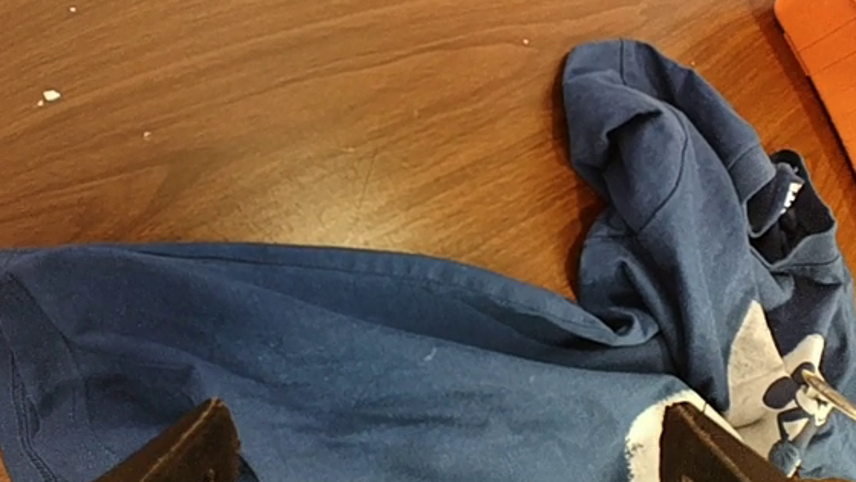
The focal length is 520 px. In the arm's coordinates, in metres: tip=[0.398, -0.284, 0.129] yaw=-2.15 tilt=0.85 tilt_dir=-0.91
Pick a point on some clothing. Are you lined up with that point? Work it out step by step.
Clothing: at (396, 386)
Where the gripper would land if lowered straight down: (356, 400)
Error right in the picture ≈ 0.015 m
Error up in the picture ≈ 0.006 m
Picture right, in the arm's axes = (cos(yaw), sin(yaw)) = (cos(-2.15), sin(-2.15)) = (-0.547, -0.837)
Picture up, in the arm's axes = (-sin(yaw), cos(yaw)) = (0.837, -0.547)
Move = error right × picture right + error up × picture up = 0.015 × (-0.547, -0.837) + 0.006 × (0.837, -0.547) = (-0.003, -0.016) m
New position = tip + move = (0.398, -0.284) + (-0.003, -0.016) = (0.395, -0.300) m
Length of the move = √((-0.003)² + (-0.016)²) = 0.016 m
Lined up (within 0.02 m)? 0.016 < 0.02, so yes
